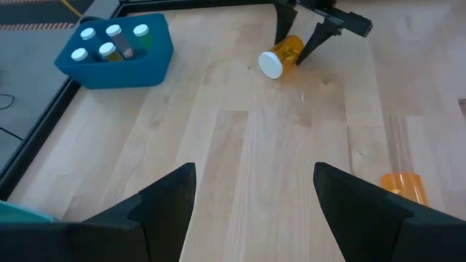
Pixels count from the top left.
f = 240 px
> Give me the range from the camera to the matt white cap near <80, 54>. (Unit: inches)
16.2
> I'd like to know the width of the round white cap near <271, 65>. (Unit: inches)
1.7
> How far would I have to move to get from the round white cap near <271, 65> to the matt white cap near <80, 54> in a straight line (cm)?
33.4
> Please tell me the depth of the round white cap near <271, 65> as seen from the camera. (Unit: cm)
36.7
